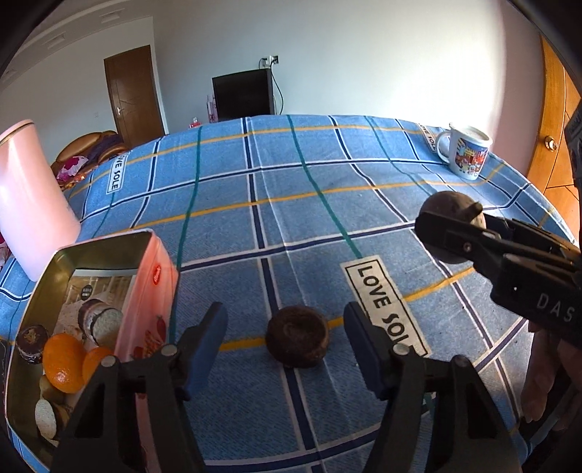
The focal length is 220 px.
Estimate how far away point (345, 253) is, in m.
0.19
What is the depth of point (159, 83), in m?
2.74
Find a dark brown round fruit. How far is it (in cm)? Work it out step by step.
Location: (298, 336)
Opposite edges: (264, 336), (329, 336)
Apparent size = 329 - 264 = 65 px
Real size ≈ 3.5 cm
Depth = focal length * real size / apparent size = 220 * 3.5 / 65 = 11.8 cm
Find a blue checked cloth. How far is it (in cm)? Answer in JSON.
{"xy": [291, 204], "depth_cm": 24.5}
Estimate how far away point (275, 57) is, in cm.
119.2
